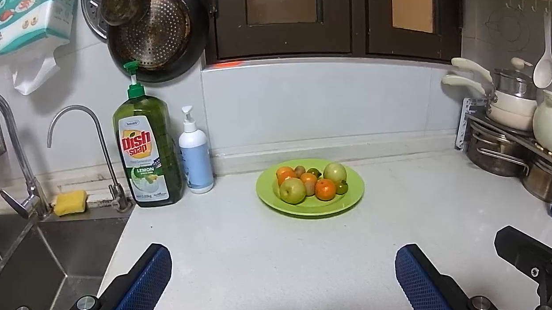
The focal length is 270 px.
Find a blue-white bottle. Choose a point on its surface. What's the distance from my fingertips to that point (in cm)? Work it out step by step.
Where the fingertips would meet: pixel (282, 239), depth: about 13.1 cm
Blue-white bottle: pixel (194, 141), depth: about 51.0 cm
Forward = object depth - fingertip depth = 51.0 - 13.1 = 37.9 cm
Right of the fingertips: about -17.4 cm
Down from the fingertips: about -8.9 cm
Total distance = sqrt(forward^2 + right^2 + down^2) = sqrt(37.9^2 + (-17.4)^2 + (-8.9)^2) = 42.6 cm
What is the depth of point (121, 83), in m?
0.501
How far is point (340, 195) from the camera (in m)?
0.527
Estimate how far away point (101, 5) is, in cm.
34.7
